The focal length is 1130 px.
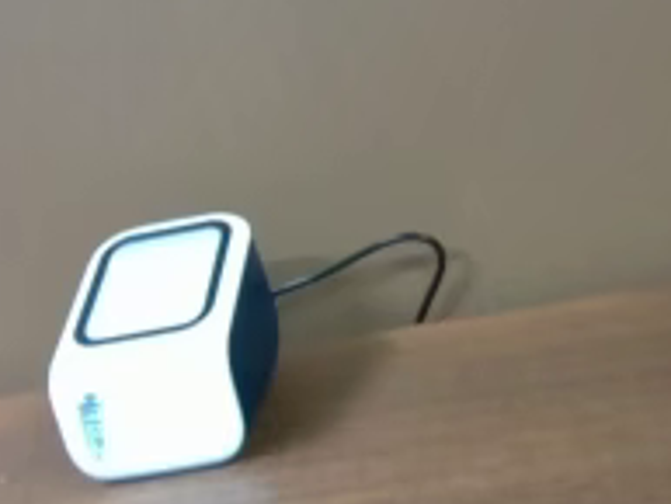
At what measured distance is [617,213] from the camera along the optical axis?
0.62m

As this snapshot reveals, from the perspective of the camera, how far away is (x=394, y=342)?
2.107ft

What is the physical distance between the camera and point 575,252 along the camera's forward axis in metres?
0.63

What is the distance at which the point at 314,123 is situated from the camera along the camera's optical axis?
25.05 inches

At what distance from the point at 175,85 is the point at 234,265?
0.12 metres

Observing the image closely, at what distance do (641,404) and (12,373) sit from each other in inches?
16.15

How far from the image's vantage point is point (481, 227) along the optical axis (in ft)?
2.09

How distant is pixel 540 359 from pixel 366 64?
0.599 feet

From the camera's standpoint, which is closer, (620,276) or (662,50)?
(662,50)

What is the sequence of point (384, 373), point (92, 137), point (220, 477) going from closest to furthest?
1. point (220, 477)
2. point (384, 373)
3. point (92, 137)

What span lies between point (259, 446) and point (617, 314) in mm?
196

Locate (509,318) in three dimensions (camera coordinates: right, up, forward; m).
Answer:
(0.098, -0.037, 0.628)

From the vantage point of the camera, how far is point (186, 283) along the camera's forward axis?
59.0cm

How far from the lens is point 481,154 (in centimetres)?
62.1

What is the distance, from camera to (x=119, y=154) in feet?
2.20

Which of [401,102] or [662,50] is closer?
[662,50]

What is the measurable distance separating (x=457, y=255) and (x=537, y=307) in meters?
0.06

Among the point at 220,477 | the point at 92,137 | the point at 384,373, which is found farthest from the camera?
the point at 92,137

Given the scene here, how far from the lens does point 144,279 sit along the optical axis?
604mm

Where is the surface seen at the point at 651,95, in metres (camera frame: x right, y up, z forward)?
(0.167, 0.084, 0.586)

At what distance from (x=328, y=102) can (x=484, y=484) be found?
0.805 ft

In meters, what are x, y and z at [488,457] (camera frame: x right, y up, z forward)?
(0.068, -0.091, 0.495)
